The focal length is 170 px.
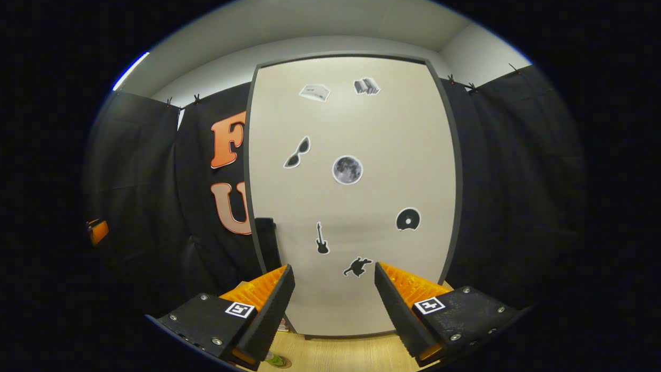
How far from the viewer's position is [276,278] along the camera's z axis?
11.7 cm

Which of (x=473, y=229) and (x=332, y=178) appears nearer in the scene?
(x=332, y=178)

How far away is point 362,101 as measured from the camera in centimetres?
24.7

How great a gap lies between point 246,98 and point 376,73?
0.802 meters

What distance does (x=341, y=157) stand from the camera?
0.254 meters

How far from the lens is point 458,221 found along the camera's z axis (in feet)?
0.798

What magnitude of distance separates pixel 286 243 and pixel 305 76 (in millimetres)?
343

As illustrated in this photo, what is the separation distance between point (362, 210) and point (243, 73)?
1380 mm

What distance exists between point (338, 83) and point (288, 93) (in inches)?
3.52

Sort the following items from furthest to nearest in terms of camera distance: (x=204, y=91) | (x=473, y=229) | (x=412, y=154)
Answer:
(x=204, y=91)
(x=473, y=229)
(x=412, y=154)

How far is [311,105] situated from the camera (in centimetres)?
25.3

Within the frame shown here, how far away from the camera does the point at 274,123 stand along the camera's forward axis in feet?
0.850

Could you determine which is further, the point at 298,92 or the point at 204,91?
the point at 204,91

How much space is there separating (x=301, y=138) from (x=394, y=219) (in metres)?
0.208

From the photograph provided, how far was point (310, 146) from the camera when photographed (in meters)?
0.256

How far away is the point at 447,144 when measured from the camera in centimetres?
23.8

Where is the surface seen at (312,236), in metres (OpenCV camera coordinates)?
(-0.029, 0.093, 0.265)

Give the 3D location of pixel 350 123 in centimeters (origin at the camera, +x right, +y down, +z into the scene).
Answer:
(3.1, -11.2, 25.0)

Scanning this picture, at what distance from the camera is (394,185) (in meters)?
0.250

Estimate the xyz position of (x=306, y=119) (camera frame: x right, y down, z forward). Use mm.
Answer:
(-39, -123, 255)

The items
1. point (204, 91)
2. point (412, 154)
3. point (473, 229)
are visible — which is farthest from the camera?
point (204, 91)

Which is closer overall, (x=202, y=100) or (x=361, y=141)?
(x=361, y=141)

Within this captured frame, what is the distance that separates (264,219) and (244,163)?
11.5 centimetres
